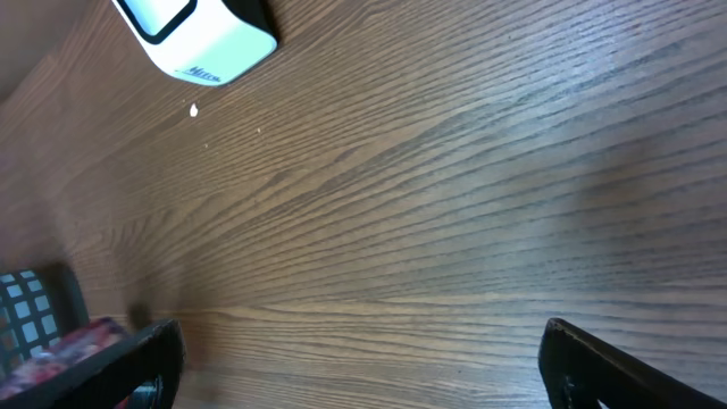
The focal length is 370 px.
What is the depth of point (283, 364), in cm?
36.7
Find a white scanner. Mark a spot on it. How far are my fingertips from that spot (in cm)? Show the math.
Where the fingertips would meet: pixel (359, 338), depth ≈ 9.5 cm
White scanner: pixel (206, 39), depth ≈ 26.0 cm
Forward = object depth − fingertip depth = 26.0 − 9.5 = 16.5 cm
Right of the fingertips ≈ -10.9 cm
Down from the fingertips ≈ -15.1 cm
Total distance = √(forward² + right² + down²) = √(16.5² + (-10.9)² + (-15.1)²) = 24.9 cm
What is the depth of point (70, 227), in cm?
57.0
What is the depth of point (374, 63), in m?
0.257
